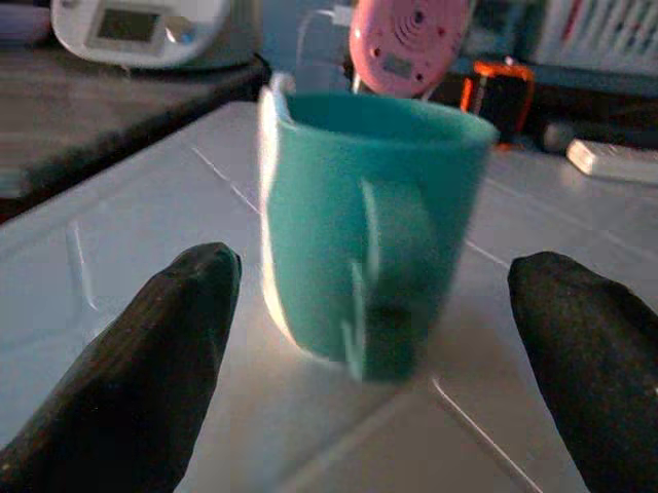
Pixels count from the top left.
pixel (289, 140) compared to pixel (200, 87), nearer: Pixel (289, 140)
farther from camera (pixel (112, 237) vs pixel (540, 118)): Pixel (540, 118)
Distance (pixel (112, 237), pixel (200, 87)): 16.7 inches
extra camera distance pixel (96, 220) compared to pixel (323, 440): 4.6 inches
